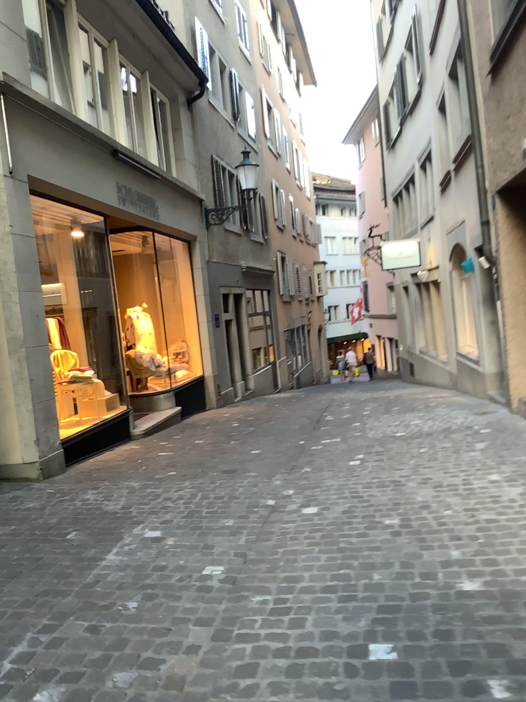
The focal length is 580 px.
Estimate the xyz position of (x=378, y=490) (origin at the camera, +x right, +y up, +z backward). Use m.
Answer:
(0.85, -1.08, -4.25)

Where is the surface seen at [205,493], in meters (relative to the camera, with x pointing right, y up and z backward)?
(-0.45, -1.19, -4.61)

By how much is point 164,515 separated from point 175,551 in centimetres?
70

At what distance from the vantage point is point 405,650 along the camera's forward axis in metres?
2.20

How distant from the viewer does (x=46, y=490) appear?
16.0 feet

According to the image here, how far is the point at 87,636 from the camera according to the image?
253 centimetres

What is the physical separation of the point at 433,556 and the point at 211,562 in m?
1.19

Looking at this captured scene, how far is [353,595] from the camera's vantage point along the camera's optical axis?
2.68 meters

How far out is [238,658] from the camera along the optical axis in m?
2.29

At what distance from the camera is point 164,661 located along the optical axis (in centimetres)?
231

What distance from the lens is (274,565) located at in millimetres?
3135

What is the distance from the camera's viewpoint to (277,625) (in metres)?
2.49

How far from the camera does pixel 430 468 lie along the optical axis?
4.62 metres

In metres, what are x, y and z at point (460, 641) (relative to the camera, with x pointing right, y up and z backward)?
(0.75, -1.13, -2.21)
